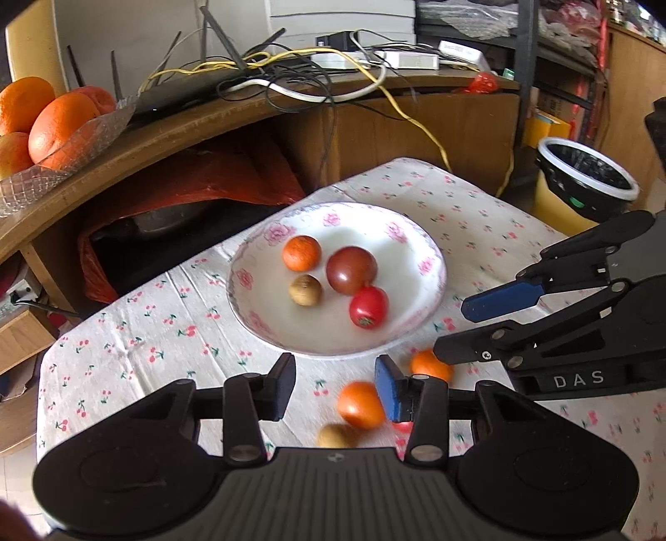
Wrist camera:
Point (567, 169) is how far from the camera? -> 17.0 inches
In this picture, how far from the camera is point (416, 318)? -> 8.5 inches
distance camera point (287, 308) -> 10.0 inches
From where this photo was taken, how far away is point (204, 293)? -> 10.8 inches
